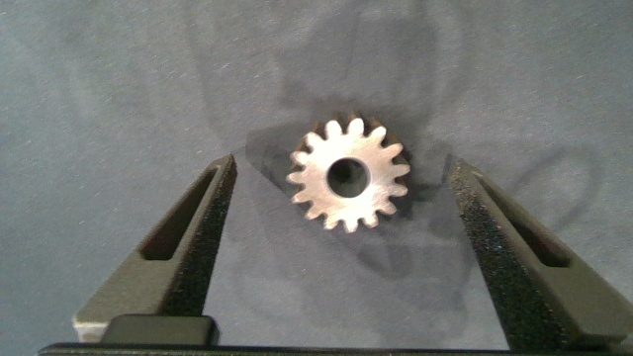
- point (296, 57) distance from viewpoint: 4.9 inches
- point (56, 193) z-depth: 5.9 inches
- point (162, 71) camera range: 5.1 inches
- depth to point (445, 128): 5.2 inches
